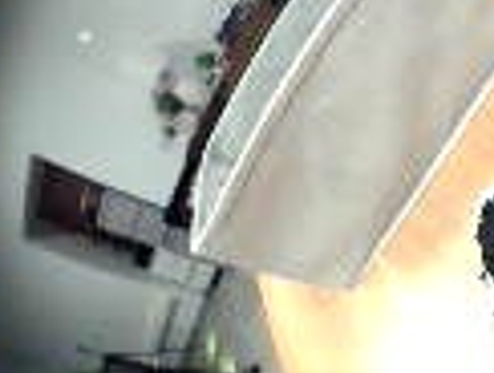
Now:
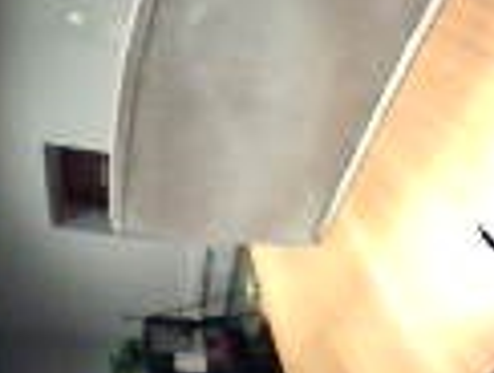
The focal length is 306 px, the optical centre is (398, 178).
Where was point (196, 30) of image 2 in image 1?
[319, 116]
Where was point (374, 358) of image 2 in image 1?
out of view
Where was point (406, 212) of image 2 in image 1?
[439, 263]
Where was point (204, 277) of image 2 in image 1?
[165, 326]
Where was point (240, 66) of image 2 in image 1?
[340, 146]
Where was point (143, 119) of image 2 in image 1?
[261, 169]
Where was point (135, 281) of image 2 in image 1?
[95, 315]
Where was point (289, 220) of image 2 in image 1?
[337, 265]
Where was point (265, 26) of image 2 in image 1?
[363, 122]
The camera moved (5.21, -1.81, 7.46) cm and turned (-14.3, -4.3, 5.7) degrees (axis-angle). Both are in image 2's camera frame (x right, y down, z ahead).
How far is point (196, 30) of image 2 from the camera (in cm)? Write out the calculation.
In image 1: (319, 116)
Lens distortion: too large to triangulate
Depth ≈ 12.5 cm
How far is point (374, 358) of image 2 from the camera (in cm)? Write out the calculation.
In image 1: out of view, so can't triangulate
Depth ≈ 18.3 cm
